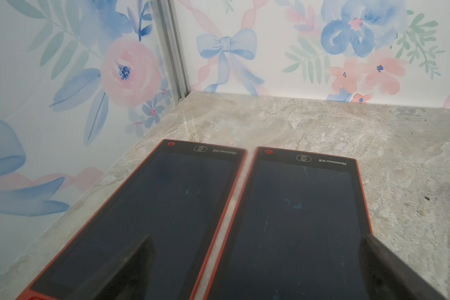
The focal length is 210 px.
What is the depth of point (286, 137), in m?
0.354
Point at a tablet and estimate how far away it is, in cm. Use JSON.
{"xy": [287, 264], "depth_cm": 19.3}
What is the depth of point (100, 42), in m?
0.343
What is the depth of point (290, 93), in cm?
50.4
